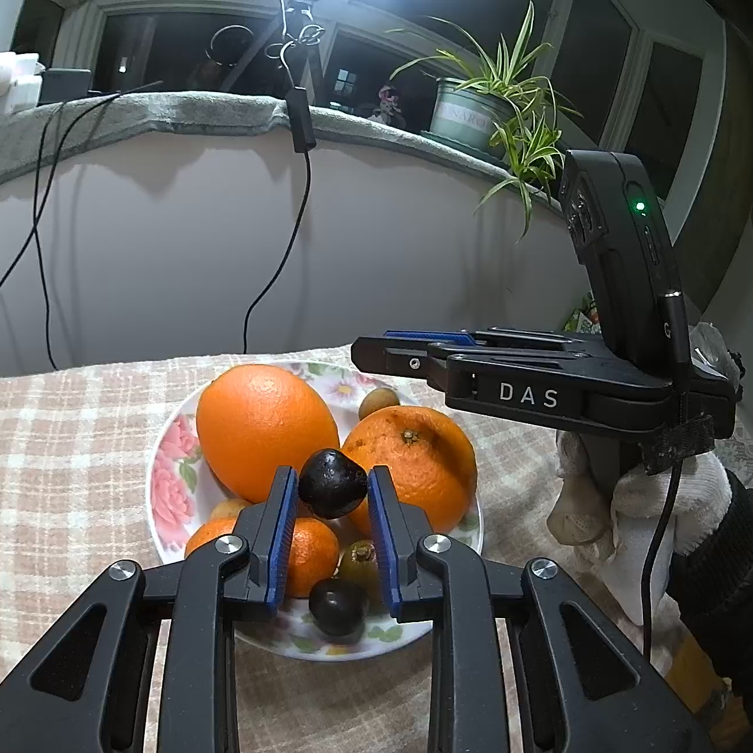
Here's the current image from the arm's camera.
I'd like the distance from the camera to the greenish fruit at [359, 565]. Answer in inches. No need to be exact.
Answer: 6in.
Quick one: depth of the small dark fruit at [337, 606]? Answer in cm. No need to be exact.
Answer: 12cm.
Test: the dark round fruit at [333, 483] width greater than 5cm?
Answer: No.
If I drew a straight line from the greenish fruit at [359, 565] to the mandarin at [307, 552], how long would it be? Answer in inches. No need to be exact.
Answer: 1in.
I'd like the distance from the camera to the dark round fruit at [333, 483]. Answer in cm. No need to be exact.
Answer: 12cm.
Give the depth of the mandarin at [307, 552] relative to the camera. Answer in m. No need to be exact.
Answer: 0.14m.
